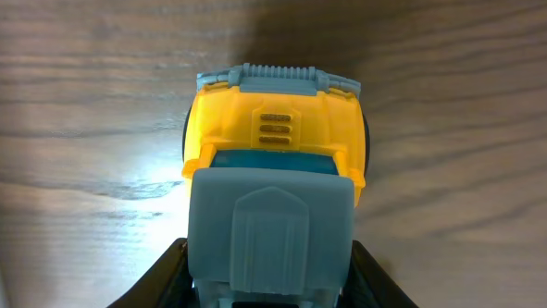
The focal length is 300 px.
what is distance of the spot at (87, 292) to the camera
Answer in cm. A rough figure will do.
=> around 19 centimetres
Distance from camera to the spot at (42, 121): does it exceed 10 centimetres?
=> yes
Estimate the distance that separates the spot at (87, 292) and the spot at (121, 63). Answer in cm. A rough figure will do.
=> around 15 centimetres
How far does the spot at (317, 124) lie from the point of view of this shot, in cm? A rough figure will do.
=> around 9 centimetres
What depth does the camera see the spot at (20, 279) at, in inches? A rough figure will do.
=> around 7 inches
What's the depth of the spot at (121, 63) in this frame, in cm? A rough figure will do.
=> around 14 centimetres
